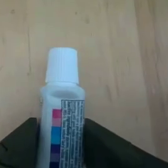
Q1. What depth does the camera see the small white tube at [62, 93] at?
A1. 9.5 centimetres.

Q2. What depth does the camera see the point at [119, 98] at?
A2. 12.5 centimetres.

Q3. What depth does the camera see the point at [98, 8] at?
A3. 13.4 centimetres.

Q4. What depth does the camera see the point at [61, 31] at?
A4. 12.4 centimetres.

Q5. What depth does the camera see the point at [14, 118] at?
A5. 10.6 centimetres.

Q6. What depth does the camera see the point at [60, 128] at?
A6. 9.2 centimetres.

